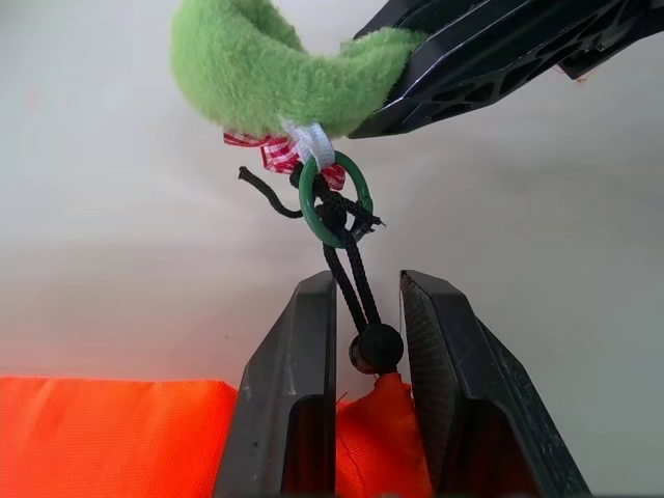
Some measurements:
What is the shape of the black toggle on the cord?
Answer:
The black toggle is round.
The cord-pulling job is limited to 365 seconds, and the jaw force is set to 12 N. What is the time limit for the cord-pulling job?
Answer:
The time limit for the job is 365 seconds.
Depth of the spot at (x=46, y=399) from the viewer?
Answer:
About 92 mm
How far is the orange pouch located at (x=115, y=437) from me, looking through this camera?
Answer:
About 86 mm
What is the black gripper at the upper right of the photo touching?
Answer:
It is touching a green, fuzzy, curved object.
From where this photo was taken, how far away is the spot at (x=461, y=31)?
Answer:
About 91 mm
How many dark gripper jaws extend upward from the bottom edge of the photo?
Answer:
Two dark gripper jaws extend upward from the bottom edge.
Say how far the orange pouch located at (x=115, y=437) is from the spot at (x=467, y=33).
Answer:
About 116 mm
